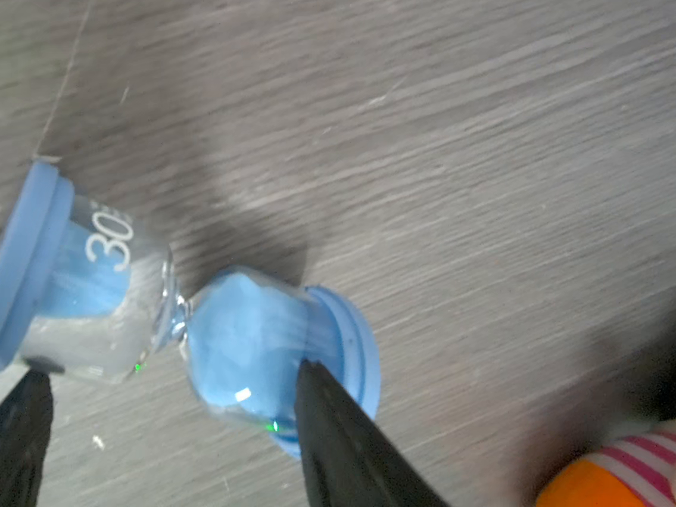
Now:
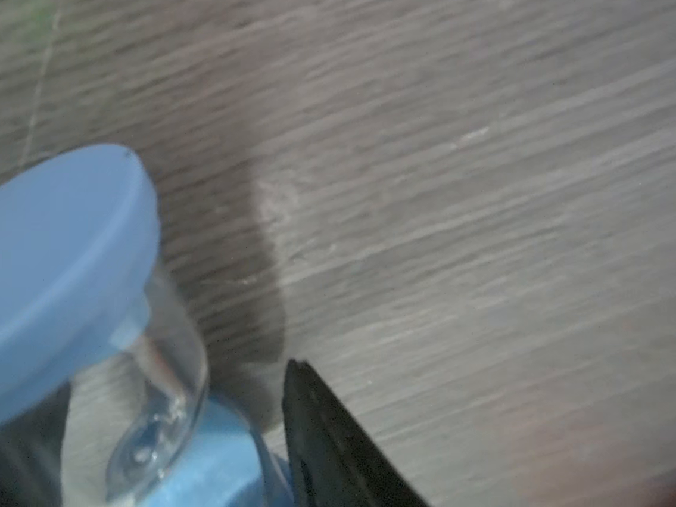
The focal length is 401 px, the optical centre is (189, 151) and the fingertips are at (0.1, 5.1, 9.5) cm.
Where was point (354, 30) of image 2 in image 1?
[294, 18]
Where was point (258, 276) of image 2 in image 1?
[227, 201]
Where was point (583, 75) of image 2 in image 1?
[446, 62]
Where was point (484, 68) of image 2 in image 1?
[380, 52]
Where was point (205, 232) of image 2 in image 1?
[189, 161]
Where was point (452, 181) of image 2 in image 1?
[363, 134]
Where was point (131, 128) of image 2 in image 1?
[139, 76]
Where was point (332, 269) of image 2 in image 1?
[281, 199]
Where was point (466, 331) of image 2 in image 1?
[379, 259]
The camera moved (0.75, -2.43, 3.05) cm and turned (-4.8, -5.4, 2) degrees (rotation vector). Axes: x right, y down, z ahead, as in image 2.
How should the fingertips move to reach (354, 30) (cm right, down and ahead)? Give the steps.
Match in image 1: (294, 18)
Lens distortion: small, but non-square pixels can throw off triangulation
Estimated depth ≈ 7.8 cm
Right of the camera = (x − centre x) × depth / focal length = (354 − 189) × 7.8 / 401 = 3.2 cm
Down from the camera = (y − centre y) × depth / focal length = (30 − 151) × 7.8 / 401 = -2.4 cm
From the fingertips = (right, down, depth) − fingertips = (3.2, -2.4, 7.8) − (0.1, 5.1, 9.5) = (3.1, -7.5, -1.7) cm
If I closed now, would that point be between the fingertips? no
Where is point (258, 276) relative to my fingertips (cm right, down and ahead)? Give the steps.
Match in image 1: (227, 201)
Lens distortion: small
With the camera's turn undone = (227, 201) rotated by (4.8, 5.4, -2) degrees = (266, 166)
Disparity in y = 166 − 276 = -110 px
Pixels from centre = 166 − 151 = 15 px
Depth = (focal length × move down − pixels from centre × move ahead) / disparity = (401 × (-2.43) − 15 × 3.05) / (-110) = (-974.43 − 45.75) / (-110) = -1020.18 / (-110) = 9.3 cm
Right of the camera ≈ 1.6 cm
Down from the camera ≈ 2.7 cm
From the fingertips = (right, down, depth) − fingertips = (1.6, 2.7, 9.3) − (0.1, 5.1, 9.5) = (1.5, -2.4, -0.2) cm
If I closed now, would that point be between the fingertips? no
